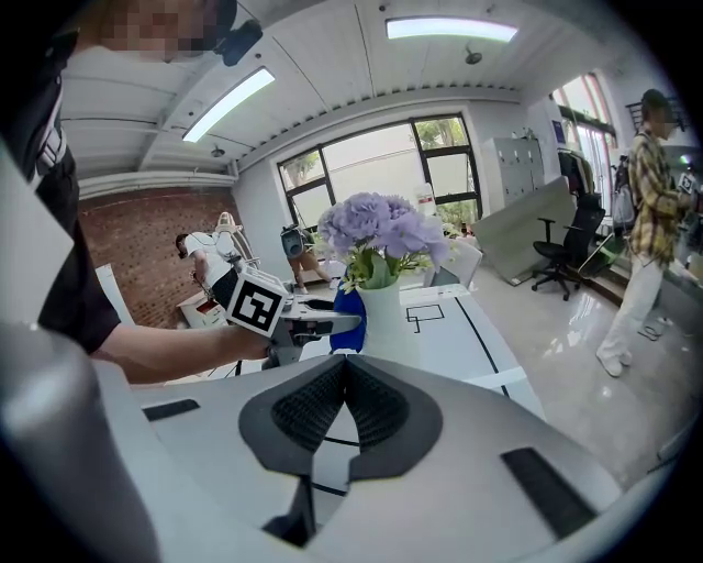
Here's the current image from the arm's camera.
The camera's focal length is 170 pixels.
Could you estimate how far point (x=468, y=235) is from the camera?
roughly 247 centimeters
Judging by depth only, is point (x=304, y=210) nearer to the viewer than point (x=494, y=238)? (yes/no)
no
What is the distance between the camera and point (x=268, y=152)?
roughly 248 centimeters
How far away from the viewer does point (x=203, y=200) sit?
roughly 237 centimeters
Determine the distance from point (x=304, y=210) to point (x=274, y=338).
roughly 339 centimeters
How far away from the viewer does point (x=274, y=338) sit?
roughly 21 centimeters
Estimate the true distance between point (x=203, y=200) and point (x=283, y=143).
roughly 184 centimeters
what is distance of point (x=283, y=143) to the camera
roughly 238 centimeters
